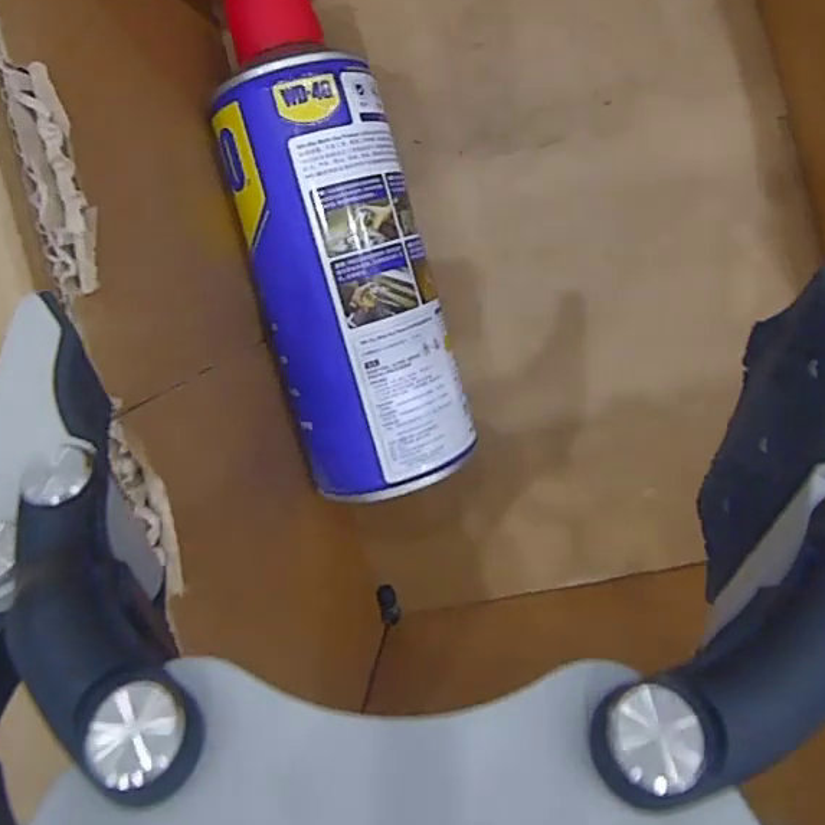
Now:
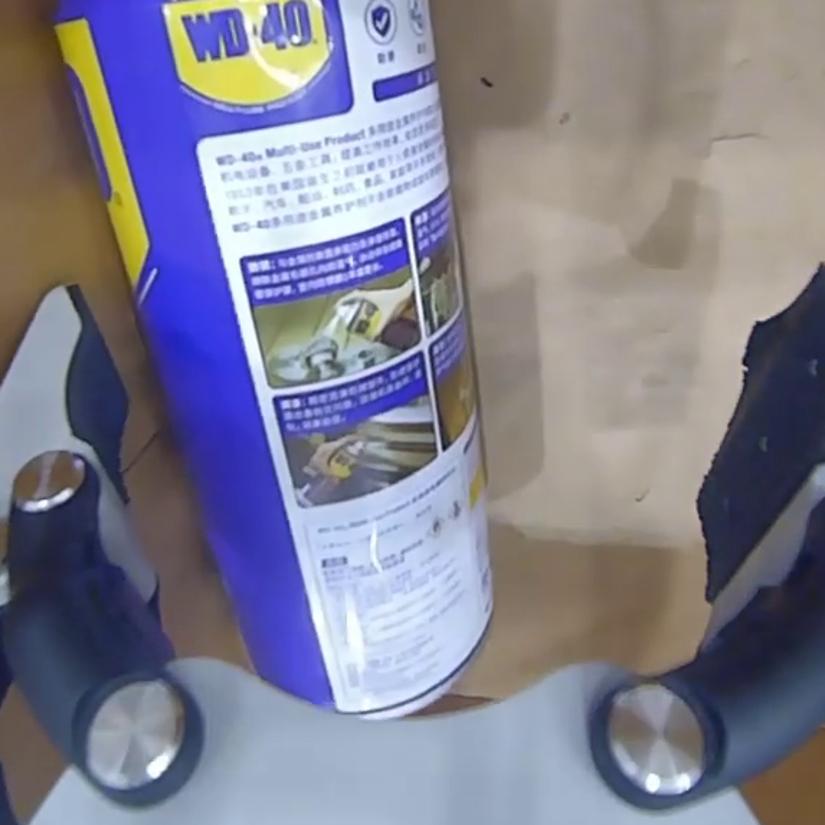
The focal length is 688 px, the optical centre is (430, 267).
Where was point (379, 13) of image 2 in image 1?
[358, 86]
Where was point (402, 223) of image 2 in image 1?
[381, 177]
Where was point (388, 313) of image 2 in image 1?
[381, 218]
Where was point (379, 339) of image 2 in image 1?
[378, 230]
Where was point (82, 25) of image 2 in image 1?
[233, 104]
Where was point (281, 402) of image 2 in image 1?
[335, 264]
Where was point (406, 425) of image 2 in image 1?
[399, 281]
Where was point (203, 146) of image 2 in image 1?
[291, 141]
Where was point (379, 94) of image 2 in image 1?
[363, 118]
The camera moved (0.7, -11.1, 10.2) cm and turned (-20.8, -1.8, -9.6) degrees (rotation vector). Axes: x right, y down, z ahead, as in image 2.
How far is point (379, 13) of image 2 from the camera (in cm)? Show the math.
Match in image 1: (358, 86)
Lens distortion: small
Corrected for the turn = (358, 86) rotated by (20.8, 1.8, 9.6) degrees = (429, -233)
Shift in y = -233 - 13 = -246 px
Pixels from centre = -233 - 267 = -500 px
Depth = (focal length * move down - pixels from centre * move ahead) / shift = (688 * (-11.1) - (-500) * 10.2) / (-246) = (-7636.8 - (-5100)) / (-246) = -2536.8 / (-246) = 10.3 cm
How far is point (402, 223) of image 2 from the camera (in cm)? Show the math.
Match in image 1: (381, 177)
Lens distortion: small
Corrected for the turn = (381, 177) rotated by (20.8, 1.8, 9.6) degrees = (439, -107)
Shift in y = -107 - 223 = -330 px
Pixels from centre = -107 - 267 = -374 px
Depth = (focal length * move down - pixels from centre * move ahead) / shift = (688 * (-11.1) - (-374) * 10.2) / (-330) = (-7636.8 - (-3814.8)) / (-330) = -3822 / (-330) = 11.6 cm
